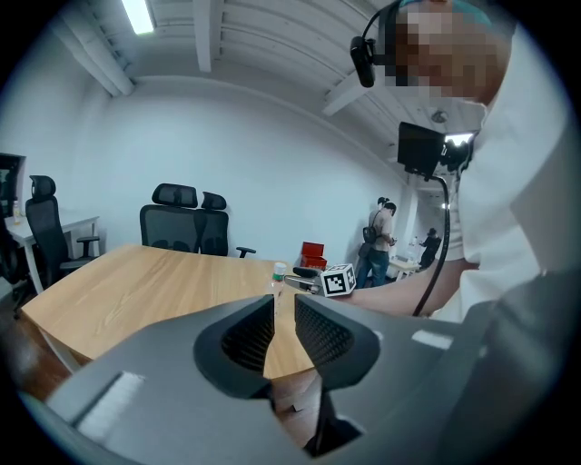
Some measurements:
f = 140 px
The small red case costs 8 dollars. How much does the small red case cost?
8 dollars
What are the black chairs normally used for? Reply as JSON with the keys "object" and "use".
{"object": "black chair", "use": "sitting on, for example at a desk or table"}
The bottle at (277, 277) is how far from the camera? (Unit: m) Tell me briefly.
About 0.39 meters.
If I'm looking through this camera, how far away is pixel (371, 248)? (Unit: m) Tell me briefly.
Approximately 1.78 meters.
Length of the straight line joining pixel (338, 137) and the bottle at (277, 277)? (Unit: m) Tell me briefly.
Looks like 1.93 meters.
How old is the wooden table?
Can't tell from the photo.
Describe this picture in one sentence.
A wide-angle view past a gripper's dark jaws shows a wooden table in a white-walled room with black office chairs, a person close by on the right and other people standing in the background.
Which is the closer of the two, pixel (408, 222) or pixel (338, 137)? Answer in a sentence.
That's pixel (338, 137).
